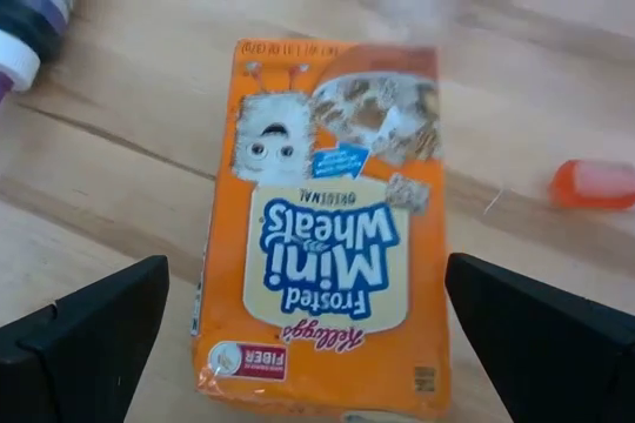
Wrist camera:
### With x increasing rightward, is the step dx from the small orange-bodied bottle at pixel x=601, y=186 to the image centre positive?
no

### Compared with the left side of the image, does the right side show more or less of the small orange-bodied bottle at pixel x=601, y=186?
more

